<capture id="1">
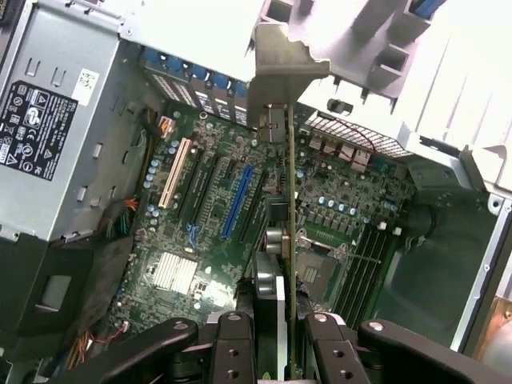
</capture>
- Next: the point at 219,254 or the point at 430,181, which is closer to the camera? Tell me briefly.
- The point at 430,181 is closest.
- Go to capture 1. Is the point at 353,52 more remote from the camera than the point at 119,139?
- Yes.
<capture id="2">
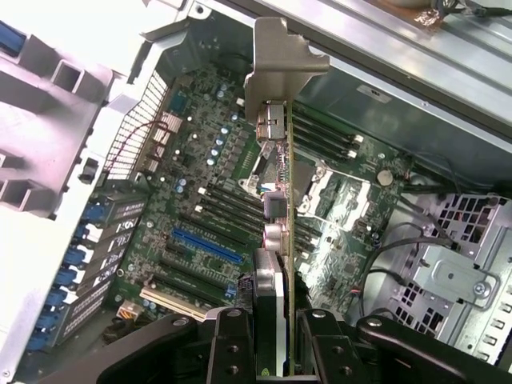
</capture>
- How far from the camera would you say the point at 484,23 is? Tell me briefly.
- I'd say 41.3 cm.
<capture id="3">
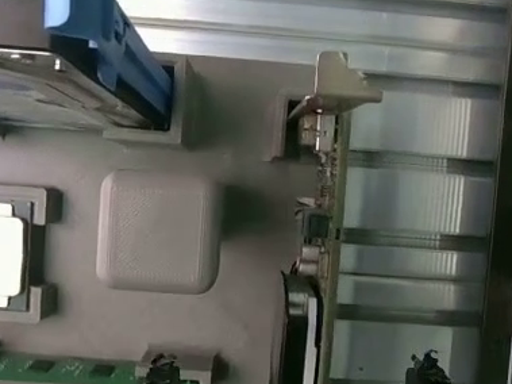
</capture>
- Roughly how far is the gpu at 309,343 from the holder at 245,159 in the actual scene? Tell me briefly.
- The distance is about 10.8 cm.
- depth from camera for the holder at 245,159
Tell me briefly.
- The holder at 245,159 sits about 26.7 cm away.
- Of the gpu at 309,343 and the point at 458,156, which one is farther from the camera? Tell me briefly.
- The point at 458,156 is further.
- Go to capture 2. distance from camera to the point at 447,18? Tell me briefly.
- 41.4 cm, roughly.
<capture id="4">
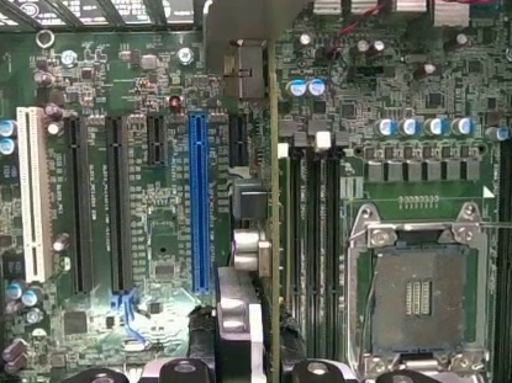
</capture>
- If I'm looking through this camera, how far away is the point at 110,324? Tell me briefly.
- Roughly 24.9 cm from the viewpoint.
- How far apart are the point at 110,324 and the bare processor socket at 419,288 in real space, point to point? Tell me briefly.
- About 16.5 cm, straight-line.
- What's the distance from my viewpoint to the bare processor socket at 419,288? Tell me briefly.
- The depth is 26.7 cm.
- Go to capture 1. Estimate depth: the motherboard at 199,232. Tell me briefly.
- It's 38.4 cm away.
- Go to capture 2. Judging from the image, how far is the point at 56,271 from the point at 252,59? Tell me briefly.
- Close to 26.6 cm.
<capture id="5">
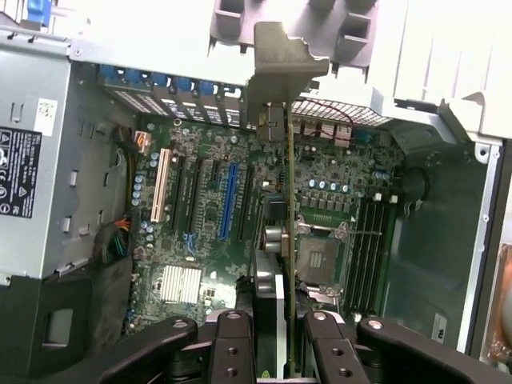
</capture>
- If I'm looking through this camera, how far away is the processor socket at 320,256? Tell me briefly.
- Close to 38.5 cm.
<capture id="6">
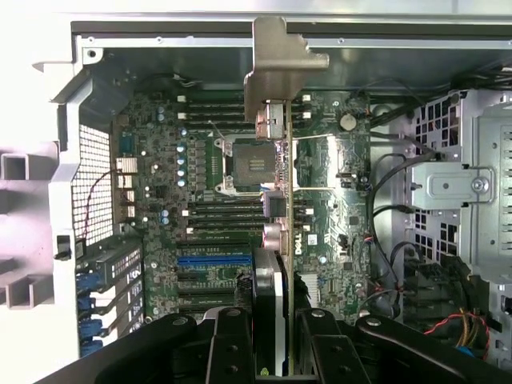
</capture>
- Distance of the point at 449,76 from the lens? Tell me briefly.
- 33.5 cm from the camera.
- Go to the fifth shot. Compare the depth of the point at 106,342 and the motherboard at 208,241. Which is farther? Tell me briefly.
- The motherboard at 208,241 is deeper.
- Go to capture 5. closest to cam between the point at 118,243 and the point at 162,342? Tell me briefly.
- It looks like the point at 162,342 is nearer.
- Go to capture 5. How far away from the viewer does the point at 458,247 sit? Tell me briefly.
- That's 26.2 cm.
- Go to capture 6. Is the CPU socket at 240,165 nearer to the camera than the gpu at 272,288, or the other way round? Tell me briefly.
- The gpu is nearer.
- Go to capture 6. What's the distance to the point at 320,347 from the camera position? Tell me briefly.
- Approximately 8.5 cm.
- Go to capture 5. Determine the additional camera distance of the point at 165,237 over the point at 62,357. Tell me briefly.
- 12.7 cm.
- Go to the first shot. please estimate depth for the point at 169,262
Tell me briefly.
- 37.8 cm from the camera.
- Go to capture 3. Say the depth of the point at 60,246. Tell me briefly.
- Somewhere near 26.6 cm.
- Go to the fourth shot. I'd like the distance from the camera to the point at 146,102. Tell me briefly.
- That's 24.2 cm.
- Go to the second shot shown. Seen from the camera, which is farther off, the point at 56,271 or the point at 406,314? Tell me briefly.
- The point at 406,314 is deeper.
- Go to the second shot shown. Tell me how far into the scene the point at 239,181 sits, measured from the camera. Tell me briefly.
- Somewhere near 38.8 cm.
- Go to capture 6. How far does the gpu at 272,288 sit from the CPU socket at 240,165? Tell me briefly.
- Straight line: 27.1 cm.
